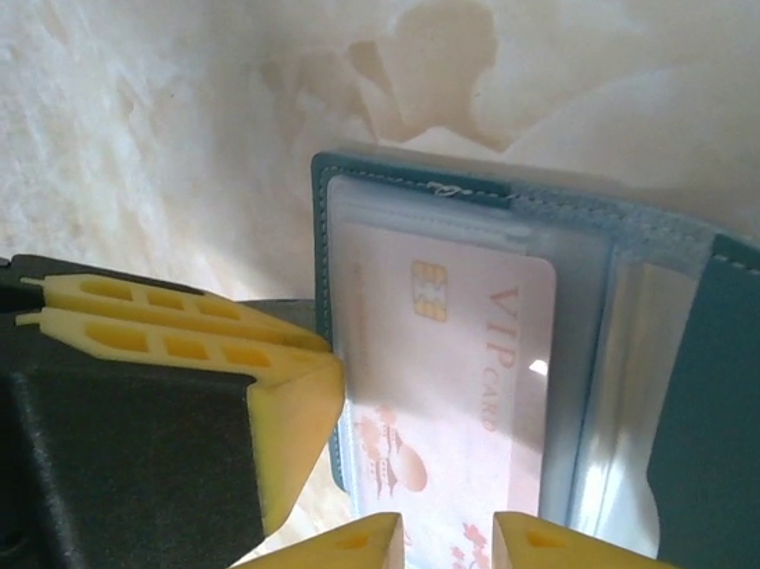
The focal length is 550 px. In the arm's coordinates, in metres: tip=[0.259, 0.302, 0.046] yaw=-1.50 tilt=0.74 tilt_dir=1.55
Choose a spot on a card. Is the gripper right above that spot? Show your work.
Card: pixel (443, 324)
Going straight down, the gripper lands at: (533, 469)
Error right in the image: about -0.023 m
Error up in the image: about 0.027 m
Image right, in the arm's axes = (cos(yaw), sin(yaw)) = (cos(-1.50), sin(-1.50)) = (0.071, -0.997)
Image up, in the arm's axes = (-sin(yaw), cos(yaw)) = (0.997, 0.071)
Move = error right * image right + error up * image up = -0.023 * (0.071, -0.997) + 0.027 * (0.997, 0.071) = (0.025, 0.025) m
New position = tip + move = (0.259, 0.302) + (0.025, 0.025) = (0.284, 0.327) m
Length of the move = sqrt(0.025^2 + 0.025^2) = 0.035 m
Lined up (within 0.02 m)? 0.035 >= 0.02, so no
